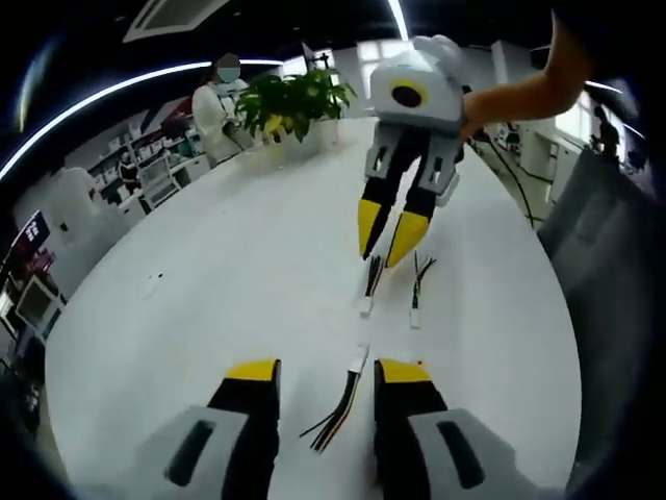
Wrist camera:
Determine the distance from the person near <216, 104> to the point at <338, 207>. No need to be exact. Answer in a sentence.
Measured point to point, the person near <216, 104> and the point at <338, 207> are 1459 mm apart.
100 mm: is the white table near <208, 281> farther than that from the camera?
yes
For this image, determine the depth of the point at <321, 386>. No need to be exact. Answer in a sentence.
The camera sees the point at <321, 386> at a depth of 147 mm.
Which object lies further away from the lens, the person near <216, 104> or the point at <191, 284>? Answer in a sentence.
From the camera's viewpoint, the farther of the person near <216, 104> and the point at <191, 284> is the person near <216, 104>.
